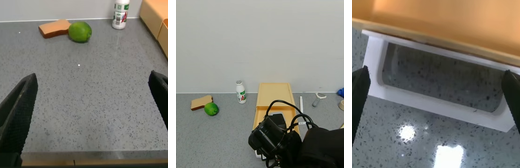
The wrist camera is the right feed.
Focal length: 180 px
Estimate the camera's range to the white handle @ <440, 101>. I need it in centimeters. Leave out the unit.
16.9

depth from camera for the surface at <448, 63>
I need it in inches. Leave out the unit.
7.7

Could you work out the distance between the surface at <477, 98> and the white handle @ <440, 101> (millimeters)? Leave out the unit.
47

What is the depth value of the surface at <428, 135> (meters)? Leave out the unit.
0.197

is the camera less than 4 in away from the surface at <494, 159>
No

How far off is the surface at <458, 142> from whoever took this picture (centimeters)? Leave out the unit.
19.7

